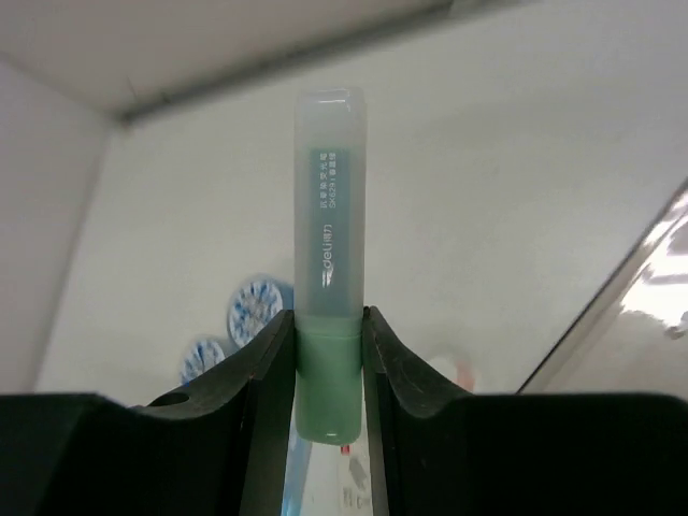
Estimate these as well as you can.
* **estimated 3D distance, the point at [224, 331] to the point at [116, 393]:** 189 millimeters
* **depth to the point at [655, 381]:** 252 millimeters
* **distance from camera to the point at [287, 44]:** 520 millimeters
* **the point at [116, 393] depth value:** 515 millimeters
